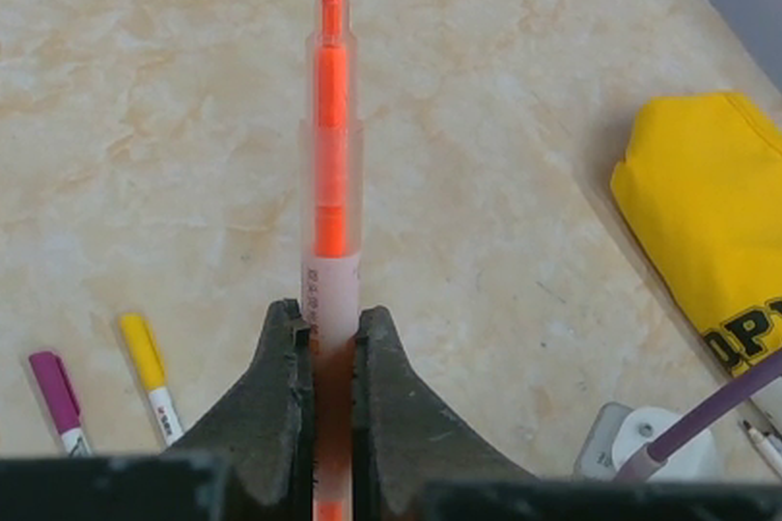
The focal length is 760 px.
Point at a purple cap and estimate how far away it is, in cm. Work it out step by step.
Position in the image: (49, 371)
Endpoints: (42, 352), (71, 428)
Size in the image = sqrt((71 - 42)**2 + (428 - 352)**2) = 81 px
Actual size ~ 4.0 cm
Distance = focal length * actual size / size in the image = 760 * 4.0 / 81 = 37.5 cm
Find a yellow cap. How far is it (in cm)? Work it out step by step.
Position in the image: (143, 352)
Endpoints: (129, 315), (158, 387)
Size in the image = sqrt((158 - 129)**2 + (387 - 315)**2) = 78 px
Actual size ~ 4.0 cm
Distance = focal length * actual size / size in the image = 760 * 4.0 / 78 = 39.0 cm
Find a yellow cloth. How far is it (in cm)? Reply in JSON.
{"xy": [771, 242], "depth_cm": 53.1}
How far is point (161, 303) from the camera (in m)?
0.411
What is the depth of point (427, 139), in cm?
52.7
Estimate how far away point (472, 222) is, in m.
0.509
